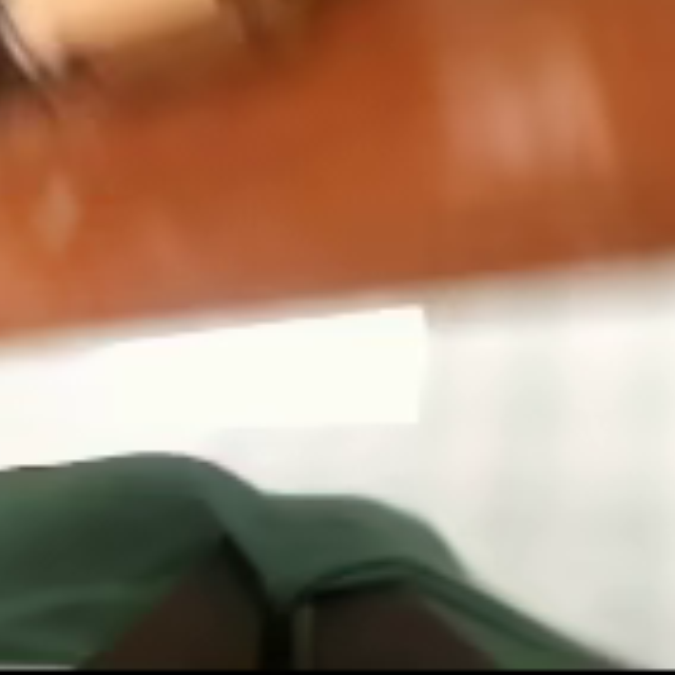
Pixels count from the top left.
depth from camera for the surface at (21, 377)
Use millimeters. 988
Order the surface at (601, 92) and the surface at (268, 45) by distance to the camera: which is closest? surface at (601, 92)
From the camera, how far is the surface at (130, 434), in millimeters? 881
Tell me how far into the scene the surface at (558, 159) sits, measured from the camera. Use millimeters. 848
